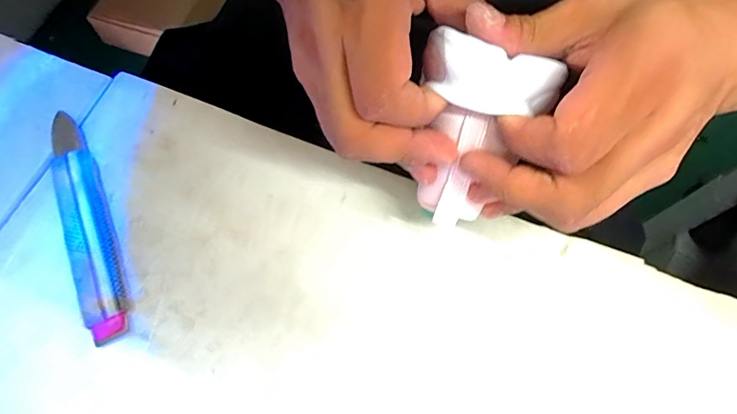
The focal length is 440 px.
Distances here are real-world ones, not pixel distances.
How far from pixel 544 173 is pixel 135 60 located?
1.42 meters

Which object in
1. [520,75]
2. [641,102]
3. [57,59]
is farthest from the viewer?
[57,59]

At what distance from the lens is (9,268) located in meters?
0.27

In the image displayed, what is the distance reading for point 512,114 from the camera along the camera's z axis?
0.20 m

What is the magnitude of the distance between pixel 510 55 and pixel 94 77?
0.30 metres

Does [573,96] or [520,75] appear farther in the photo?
[520,75]

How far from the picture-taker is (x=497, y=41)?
0.20 meters

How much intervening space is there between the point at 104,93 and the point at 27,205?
9.4 cm

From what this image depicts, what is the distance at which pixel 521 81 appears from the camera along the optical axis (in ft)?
0.68

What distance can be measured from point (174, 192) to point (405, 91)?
187 mm

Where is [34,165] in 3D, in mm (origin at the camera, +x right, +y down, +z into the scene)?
(-228, -28, 303)

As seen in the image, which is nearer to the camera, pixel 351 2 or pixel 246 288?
pixel 351 2

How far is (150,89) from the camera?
32.5 centimetres

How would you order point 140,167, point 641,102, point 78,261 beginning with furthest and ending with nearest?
point 140,167 > point 78,261 > point 641,102

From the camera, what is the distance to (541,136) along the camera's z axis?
7.36 inches

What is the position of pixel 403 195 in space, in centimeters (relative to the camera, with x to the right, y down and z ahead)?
(2.4, -0.8, 30.3)

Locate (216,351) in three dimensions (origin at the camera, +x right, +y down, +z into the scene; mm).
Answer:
(-89, 85, 260)

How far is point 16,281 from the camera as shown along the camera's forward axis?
0.27 metres

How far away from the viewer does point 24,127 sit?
0.31 meters

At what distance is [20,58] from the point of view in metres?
0.33

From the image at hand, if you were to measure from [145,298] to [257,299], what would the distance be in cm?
6.6

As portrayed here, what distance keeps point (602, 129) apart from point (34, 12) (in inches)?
53.98

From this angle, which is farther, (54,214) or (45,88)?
(45,88)
